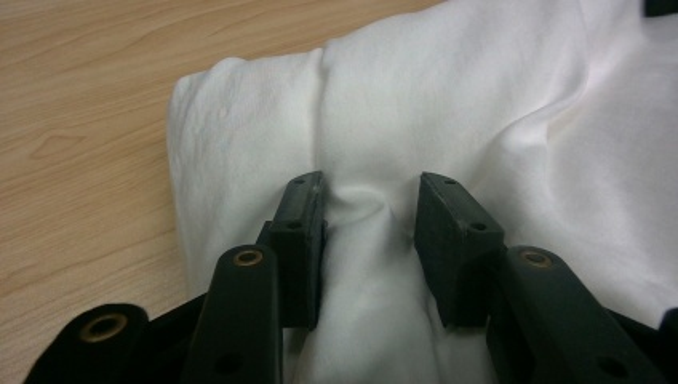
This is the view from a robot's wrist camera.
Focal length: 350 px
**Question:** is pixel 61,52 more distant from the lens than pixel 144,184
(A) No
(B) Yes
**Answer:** B

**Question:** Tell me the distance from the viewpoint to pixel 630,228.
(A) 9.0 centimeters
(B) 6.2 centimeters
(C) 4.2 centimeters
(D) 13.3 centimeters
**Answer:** D

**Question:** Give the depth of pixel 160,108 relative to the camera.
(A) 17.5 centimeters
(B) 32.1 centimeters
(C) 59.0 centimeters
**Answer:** A

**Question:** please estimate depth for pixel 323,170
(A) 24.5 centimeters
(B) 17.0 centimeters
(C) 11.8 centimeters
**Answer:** C

